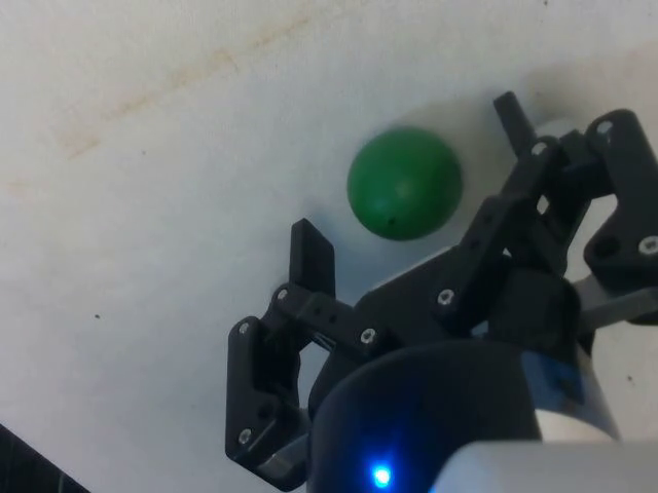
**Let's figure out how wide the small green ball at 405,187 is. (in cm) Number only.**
4.2

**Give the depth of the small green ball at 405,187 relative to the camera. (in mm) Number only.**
218

